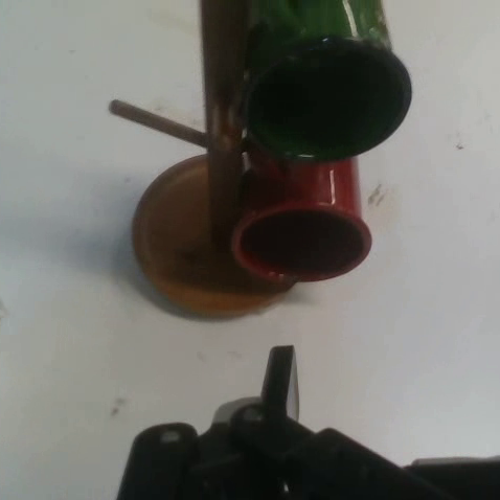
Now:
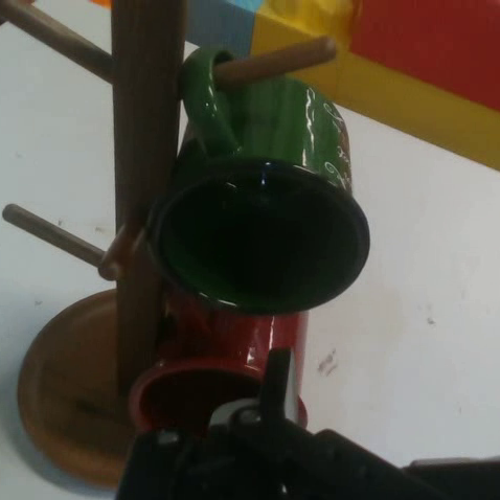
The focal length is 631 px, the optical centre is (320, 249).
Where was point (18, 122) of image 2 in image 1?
[58, 15]
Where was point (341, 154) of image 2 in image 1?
[380, 18]
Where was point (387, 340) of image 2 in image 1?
[423, 169]
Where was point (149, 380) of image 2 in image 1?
[244, 225]
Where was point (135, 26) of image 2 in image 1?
out of view
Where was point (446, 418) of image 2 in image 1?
[480, 227]
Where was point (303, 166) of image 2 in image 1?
[353, 37]
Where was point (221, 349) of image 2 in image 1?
[297, 194]
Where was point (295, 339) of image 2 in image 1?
[351, 178]
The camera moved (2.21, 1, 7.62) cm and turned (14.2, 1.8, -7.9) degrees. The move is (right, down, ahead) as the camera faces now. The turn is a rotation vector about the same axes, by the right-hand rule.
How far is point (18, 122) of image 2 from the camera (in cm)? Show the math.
Match in image 1: (58, 15)
Lens distortion: small
Without the rotation = (58, 15) rotated by (-14.2, -1.8, 7.9) degrees = (75, 146)
Parallax in x = 75 - 18 = 57 px
Pixels from centre = 75 - 320 = -245 px
Depth = (focal length · move right - pixels from centre · move ahead) / parallax = (631 · 2.21 - (-245) · 7.62) / 57 = (1394.51 - (-1866.9)) / 57 = 3261.41 / 57 = 57.2 cm
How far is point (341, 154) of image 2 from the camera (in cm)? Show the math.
Match in image 1: (380, 18)
Lens distortion: small
Without the rotation = (380, 18) rotated by (-14.2, -1.8, 7.9) degrees = (376, 192)
Parallax in y = 192 - 154 = 38 px
Pixels from centre = 192 - 249 = -57 px
Depth = (focal length · move down - pixels from centre · move ahead) / parallax = (631 · 1 - (-57) · 7.62) / 38 = (631 - (-434.34)) / 38 = 1065.34 / 38 = 28.0 cm
